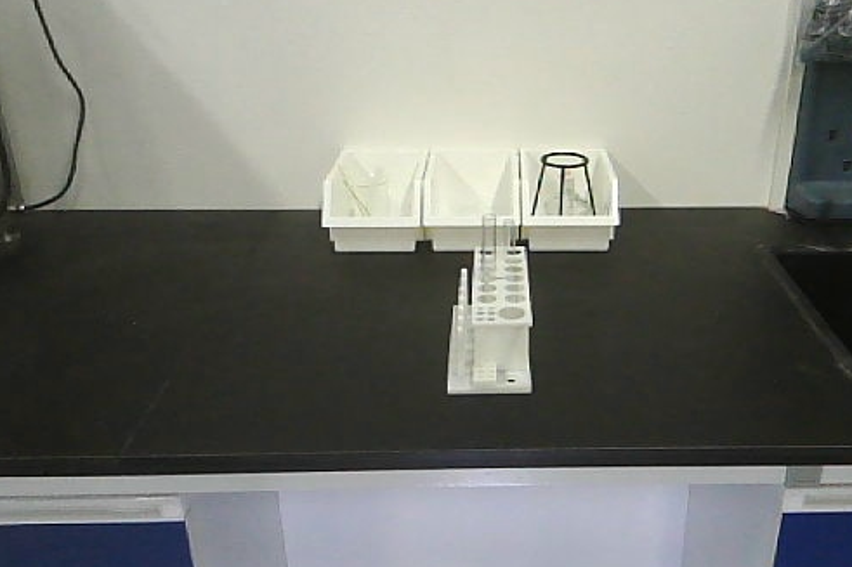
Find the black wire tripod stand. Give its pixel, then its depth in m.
(559, 160), 1.512 m
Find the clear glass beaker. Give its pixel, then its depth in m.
(370, 186), 1.517 m
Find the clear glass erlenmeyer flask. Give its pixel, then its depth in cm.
(563, 191), 145.0 cm
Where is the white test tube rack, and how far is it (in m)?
(488, 328), 0.976 m
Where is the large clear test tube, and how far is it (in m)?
(490, 259), 1.064 m
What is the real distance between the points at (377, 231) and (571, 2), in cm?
50.2
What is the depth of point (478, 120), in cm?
150.3
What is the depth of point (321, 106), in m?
1.49
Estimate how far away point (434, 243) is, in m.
1.37
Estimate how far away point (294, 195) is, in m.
1.55
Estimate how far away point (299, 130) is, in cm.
150.3
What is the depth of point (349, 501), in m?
1.39
